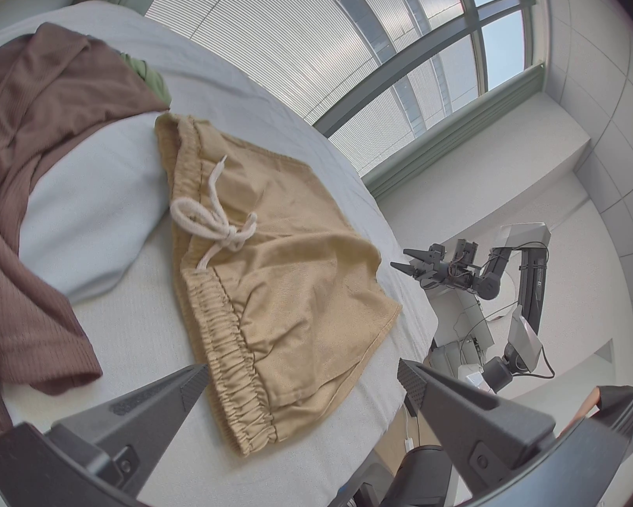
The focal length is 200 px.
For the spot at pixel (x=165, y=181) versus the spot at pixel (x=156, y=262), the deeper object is the spot at pixel (x=165, y=181).
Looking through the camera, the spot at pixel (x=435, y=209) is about 196.6 centimetres away.
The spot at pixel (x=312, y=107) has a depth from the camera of 131.2 centimetres.
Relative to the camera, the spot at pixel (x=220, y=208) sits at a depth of 16.0 centimetres.
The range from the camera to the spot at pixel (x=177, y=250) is 14.1 centimetres.
